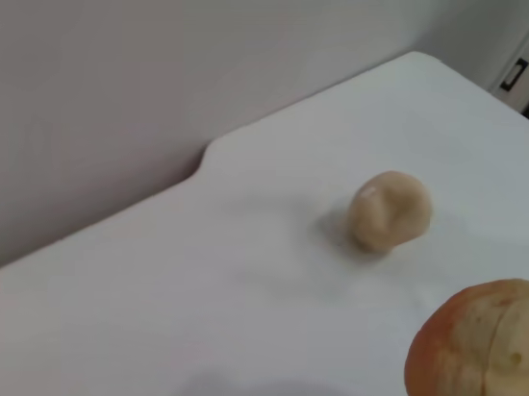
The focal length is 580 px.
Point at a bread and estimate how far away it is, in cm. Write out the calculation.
Location: (391, 209)
Edge pixels: (349, 229), (427, 192)
Size in the image = √((427 − 349)² + (229 − 192)²) = 86 px
Real size ≈ 6.2 cm
Distance from the camera = focal length × real size / size in the image = 580 × 6.2 / 86 = 41.8 cm
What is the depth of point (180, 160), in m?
0.468
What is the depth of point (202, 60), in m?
0.403
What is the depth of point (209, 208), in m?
0.428
